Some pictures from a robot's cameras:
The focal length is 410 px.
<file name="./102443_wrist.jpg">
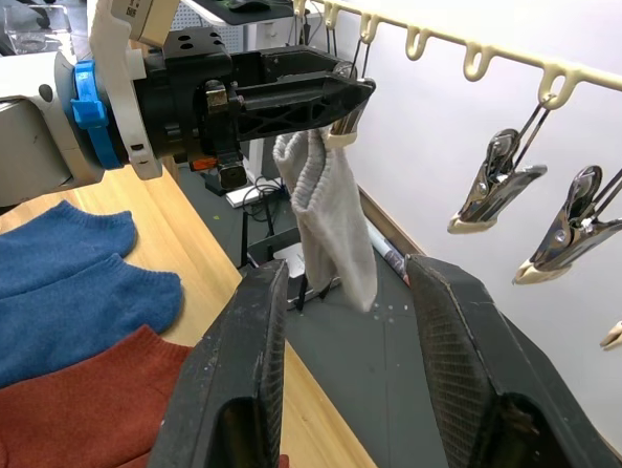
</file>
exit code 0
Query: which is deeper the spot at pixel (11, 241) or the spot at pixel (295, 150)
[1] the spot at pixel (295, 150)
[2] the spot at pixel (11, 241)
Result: [2]
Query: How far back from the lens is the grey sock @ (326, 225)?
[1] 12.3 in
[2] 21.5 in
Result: [1]
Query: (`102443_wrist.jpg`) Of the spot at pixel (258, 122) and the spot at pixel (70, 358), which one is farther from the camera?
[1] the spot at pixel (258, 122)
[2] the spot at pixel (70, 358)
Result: [2]
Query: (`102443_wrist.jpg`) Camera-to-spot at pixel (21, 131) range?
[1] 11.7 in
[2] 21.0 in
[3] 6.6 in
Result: [3]
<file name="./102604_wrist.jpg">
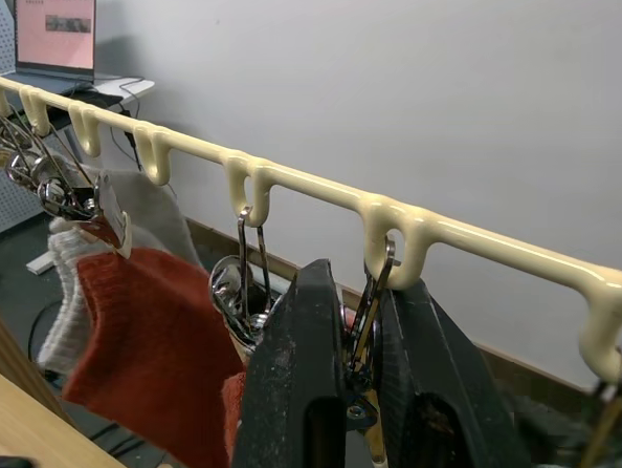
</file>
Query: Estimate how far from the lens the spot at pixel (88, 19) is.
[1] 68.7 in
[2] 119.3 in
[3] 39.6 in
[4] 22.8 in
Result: [3]
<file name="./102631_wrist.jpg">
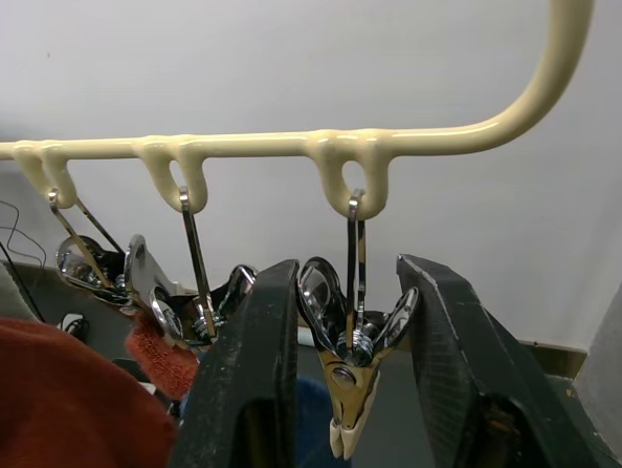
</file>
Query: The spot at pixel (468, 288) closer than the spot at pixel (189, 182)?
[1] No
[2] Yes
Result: [2]
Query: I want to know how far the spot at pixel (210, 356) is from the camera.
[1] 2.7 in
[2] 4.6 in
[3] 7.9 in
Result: [1]
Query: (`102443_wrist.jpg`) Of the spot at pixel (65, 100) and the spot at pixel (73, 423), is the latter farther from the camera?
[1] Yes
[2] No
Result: [1]
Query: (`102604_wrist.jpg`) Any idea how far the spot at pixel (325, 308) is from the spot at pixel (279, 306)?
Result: 0.4 in.
